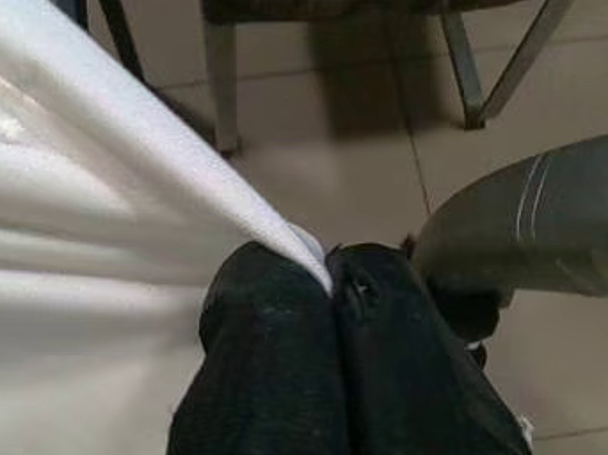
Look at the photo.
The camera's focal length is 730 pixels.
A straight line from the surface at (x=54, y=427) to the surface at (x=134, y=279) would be four centimetres long.
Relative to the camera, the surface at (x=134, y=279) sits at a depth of ten centimetres.
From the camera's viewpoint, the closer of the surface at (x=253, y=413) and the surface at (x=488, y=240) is the surface at (x=253, y=413).
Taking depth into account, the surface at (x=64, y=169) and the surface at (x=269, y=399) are five centimetres apart.
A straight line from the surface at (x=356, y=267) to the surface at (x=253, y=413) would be three centimetres long.
